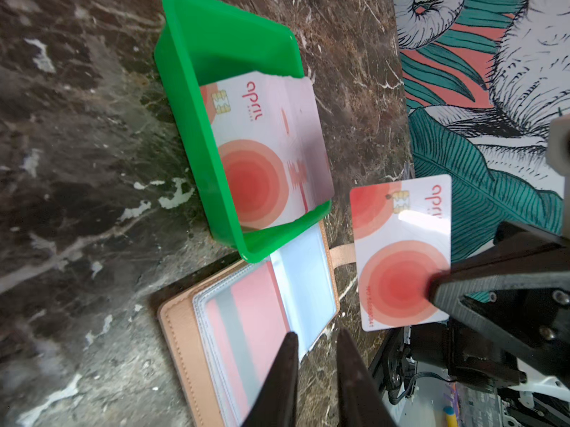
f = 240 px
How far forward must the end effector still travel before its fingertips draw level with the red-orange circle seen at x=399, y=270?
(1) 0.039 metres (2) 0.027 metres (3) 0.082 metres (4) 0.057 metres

(1) 0.039 metres

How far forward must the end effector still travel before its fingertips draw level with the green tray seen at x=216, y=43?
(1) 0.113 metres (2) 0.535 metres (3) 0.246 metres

(1) 0.113 metres

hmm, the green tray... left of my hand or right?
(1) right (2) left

(2) left

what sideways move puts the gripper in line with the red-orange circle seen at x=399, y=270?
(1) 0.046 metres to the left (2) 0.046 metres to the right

(2) 0.046 metres to the right

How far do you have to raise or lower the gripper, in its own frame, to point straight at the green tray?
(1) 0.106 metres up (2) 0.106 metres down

(1) 0.106 metres up

